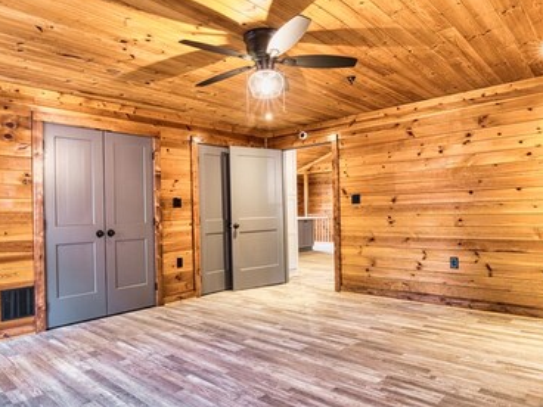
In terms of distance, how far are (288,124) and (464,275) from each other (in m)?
3.16

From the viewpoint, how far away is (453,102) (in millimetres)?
4701

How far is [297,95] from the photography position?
450 centimetres

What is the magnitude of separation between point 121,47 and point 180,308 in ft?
10.2

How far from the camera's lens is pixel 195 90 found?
4239mm

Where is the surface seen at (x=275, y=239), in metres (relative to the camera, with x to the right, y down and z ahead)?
(0.04, 0.57, 6.18)

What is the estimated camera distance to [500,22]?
2.90m

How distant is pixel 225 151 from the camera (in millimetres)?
5870

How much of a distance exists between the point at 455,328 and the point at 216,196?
11.3ft

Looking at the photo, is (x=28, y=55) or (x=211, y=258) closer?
(x=28, y=55)

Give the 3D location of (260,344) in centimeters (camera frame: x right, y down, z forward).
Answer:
(-11, 126, 352)

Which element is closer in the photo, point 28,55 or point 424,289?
point 28,55

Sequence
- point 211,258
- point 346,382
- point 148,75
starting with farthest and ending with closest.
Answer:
point 211,258 → point 148,75 → point 346,382

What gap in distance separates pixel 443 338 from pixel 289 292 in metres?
2.40

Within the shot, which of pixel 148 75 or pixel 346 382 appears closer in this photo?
pixel 346 382

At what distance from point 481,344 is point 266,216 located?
3.40 metres

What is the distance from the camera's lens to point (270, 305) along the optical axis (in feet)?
16.1

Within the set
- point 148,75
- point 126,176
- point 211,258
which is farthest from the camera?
point 211,258

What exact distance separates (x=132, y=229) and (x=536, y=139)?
15.2 ft

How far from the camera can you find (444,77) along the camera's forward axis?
4.04 m

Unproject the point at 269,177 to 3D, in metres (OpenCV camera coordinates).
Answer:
(-0.05, -0.40, 6.12)

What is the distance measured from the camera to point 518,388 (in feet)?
8.59

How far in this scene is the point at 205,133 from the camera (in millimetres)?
5676
